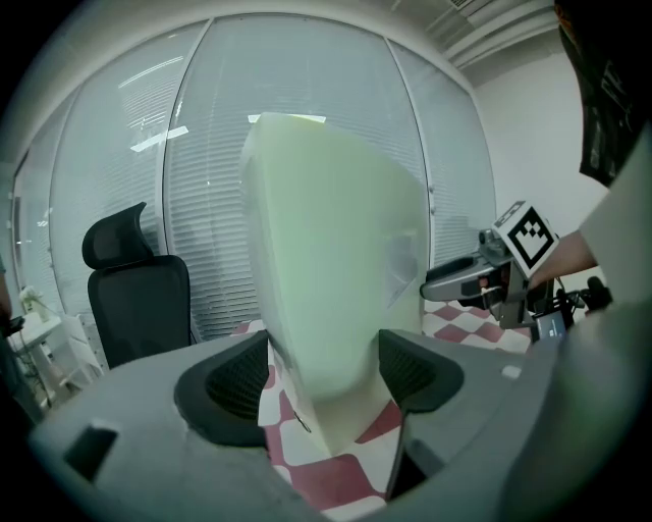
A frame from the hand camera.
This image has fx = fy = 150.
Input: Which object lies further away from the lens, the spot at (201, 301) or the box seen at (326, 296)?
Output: the spot at (201, 301)
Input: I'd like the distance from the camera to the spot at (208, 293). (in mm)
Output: roughly 454 mm
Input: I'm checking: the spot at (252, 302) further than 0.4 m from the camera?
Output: yes
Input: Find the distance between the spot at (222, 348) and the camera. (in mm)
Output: roughly 52 mm
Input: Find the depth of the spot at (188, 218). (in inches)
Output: roughly 15.7 in
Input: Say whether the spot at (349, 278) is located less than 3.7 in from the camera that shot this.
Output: yes
